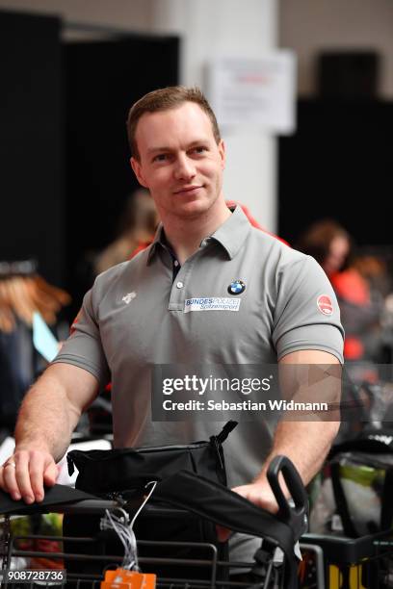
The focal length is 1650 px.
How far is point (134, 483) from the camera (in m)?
2.83
